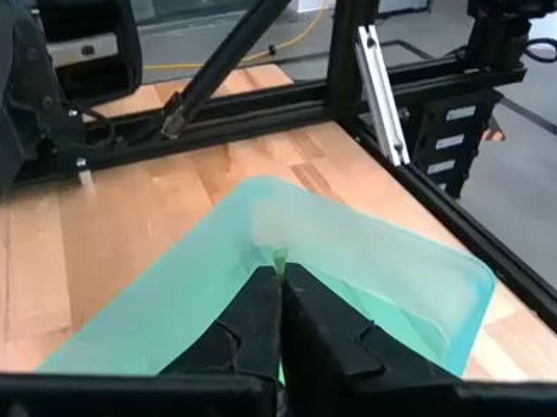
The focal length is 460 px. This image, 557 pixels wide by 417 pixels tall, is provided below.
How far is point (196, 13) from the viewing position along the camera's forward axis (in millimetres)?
3190

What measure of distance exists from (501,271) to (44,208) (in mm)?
411

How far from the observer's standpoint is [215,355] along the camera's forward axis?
0.203 ft

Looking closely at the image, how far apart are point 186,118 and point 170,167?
5.5cm

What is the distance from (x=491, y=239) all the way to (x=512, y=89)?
7.615 feet

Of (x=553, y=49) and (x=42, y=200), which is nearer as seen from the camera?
(x=42, y=200)

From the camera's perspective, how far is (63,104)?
0.210 m

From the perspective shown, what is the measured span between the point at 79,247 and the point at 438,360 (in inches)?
11.71

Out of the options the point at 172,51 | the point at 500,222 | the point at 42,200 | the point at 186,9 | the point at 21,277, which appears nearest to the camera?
the point at 21,277

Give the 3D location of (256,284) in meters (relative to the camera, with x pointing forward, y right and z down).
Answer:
(0.091, -0.005, 0.015)

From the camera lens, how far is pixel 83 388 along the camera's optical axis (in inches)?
1.32

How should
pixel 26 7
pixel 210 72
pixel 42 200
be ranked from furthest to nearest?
pixel 210 72 → pixel 42 200 → pixel 26 7

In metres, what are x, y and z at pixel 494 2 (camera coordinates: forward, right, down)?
(0.596, 0.268, -0.259)

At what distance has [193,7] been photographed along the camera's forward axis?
124.82 inches

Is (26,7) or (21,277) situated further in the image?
(21,277)

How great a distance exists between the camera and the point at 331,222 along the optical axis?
1.148ft

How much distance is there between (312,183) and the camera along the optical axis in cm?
47.1

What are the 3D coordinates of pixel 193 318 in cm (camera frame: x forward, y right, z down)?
(33.5, -6.4, 8.2)

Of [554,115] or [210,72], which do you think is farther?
[554,115]

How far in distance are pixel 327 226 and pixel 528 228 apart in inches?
60.67

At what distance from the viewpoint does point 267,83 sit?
60.8cm

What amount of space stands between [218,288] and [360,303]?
0.110 metres

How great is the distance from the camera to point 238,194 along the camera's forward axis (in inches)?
13.78
